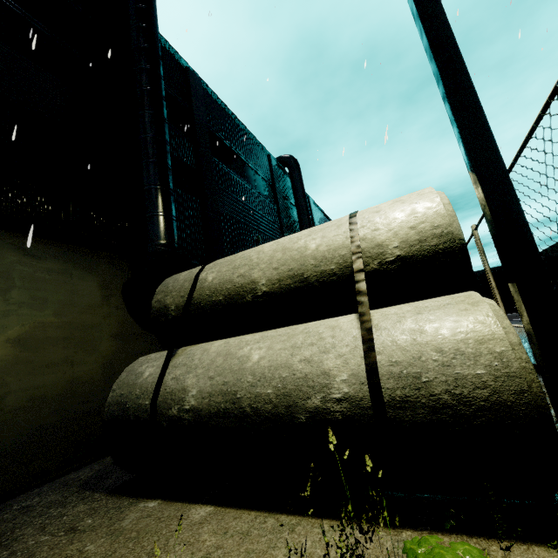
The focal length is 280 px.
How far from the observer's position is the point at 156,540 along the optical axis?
2.90m

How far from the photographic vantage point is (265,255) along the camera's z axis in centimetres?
486

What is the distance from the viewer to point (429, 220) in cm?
364

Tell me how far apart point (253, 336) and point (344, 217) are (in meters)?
2.42

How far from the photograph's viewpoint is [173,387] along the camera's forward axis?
401cm

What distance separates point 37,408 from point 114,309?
257 cm

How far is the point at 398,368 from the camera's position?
2.71 metres

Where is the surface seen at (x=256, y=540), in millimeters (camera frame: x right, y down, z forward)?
(-210, 2474, 2635)

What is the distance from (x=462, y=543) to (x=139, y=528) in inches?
129

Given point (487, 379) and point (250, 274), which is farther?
point (250, 274)

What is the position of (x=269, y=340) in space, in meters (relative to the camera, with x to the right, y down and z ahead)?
(-0.13, 0.85, 3.84)

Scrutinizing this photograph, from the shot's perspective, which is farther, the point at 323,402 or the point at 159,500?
the point at 159,500

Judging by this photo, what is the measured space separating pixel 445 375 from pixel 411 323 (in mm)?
608

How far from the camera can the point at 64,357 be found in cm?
602

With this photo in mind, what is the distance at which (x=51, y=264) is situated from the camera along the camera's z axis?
6234 mm

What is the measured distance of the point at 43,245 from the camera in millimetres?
6191

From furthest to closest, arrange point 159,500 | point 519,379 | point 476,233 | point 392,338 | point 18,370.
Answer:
point 18,370 → point 476,233 → point 159,500 → point 392,338 → point 519,379

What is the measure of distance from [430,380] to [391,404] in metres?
0.42

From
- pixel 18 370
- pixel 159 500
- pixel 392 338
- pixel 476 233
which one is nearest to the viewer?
pixel 392 338

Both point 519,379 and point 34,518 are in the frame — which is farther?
point 34,518

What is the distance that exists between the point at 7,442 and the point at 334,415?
5.96 meters

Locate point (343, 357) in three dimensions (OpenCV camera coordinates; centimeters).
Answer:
(70, 86, 304)

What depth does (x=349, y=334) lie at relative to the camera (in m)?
3.24
